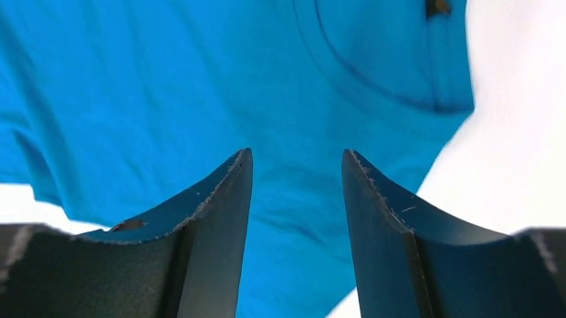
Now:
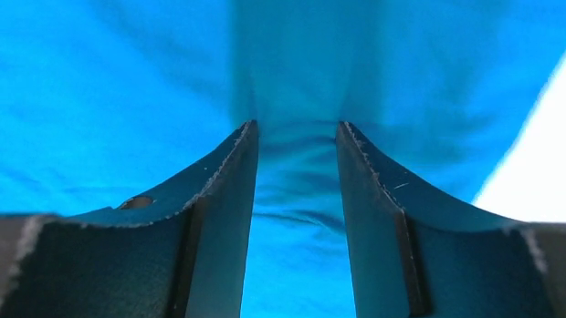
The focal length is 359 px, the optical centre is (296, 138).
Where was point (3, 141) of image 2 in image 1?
[131, 132]
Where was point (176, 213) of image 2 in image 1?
on the gripper
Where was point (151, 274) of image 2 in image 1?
on the gripper
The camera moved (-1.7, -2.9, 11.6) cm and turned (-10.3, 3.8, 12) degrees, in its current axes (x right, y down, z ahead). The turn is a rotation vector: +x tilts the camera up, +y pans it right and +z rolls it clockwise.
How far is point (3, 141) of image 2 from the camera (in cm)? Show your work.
In image 1: (131, 132)
Lens distortion: small
Corrected for the turn = (131, 132) rotated by (10.3, -3.8, -12) degrees = (95, 105)
Disparity in x = 95 - 3 = 92 px
Pixels from centre = 95 - 296 = -201 px
Depth = (focal length × move right - pixels from centre × move ahead) / disparity = (359 × (-1.7) - (-201) × 11.6) / 92 = (-610.3 - (-2331.6)) / 92 = 1721.3 / 92 = 18.7 cm
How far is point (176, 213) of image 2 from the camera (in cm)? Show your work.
In image 1: it moves with the camera, so can't triangulate
Depth ≈ 6.8 cm
